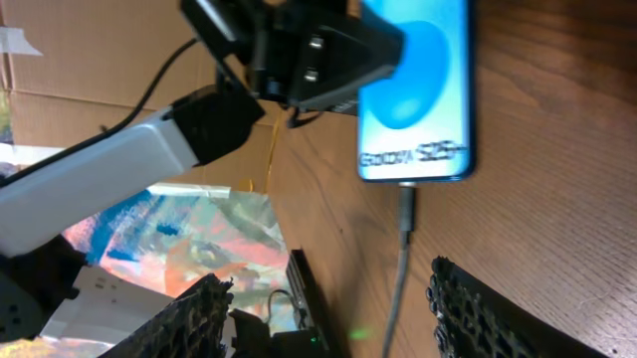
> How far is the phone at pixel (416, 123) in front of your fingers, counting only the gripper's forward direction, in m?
0.084 m
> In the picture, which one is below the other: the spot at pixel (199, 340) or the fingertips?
the spot at pixel (199, 340)
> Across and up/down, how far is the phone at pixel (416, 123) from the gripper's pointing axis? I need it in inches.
right by 1.9 in, then up by 1.2 in
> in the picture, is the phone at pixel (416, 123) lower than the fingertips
no
